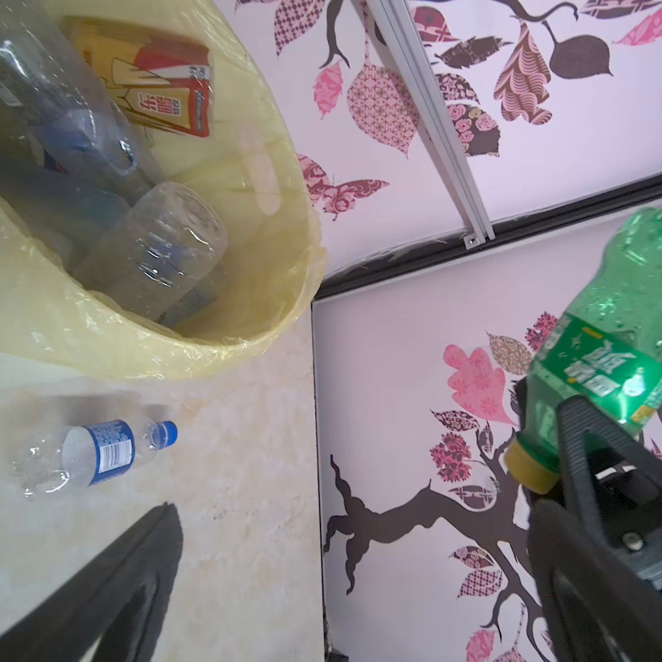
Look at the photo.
If someone denied that the green bottle at (656, 307) is farther from the camera than the blue cap at (166, 433), would they be right or wrong? Answer: Right.
Tallying items from right to left across the image, does the blue cap at (166, 433) get tallied before the green bottle at (656, 307)? Answer: No.
Holding the gripper still, which way must the green bottle at (656, 307) be shifted, right or left as the camera sees it, to end up at the gripper? Answer: Left.
Relative to the blue cap at (166, 433), does the green bottle at (656, 307) belong to the foreground or the background of the shot? Answer: The foreground.
If you guide a person facing the camera toward the blue cap at (166, 433) by clock directions, with 12 straight ahead, is it closer to 3 o'clock or 9 o'clock? Answer: 3 o'clock.
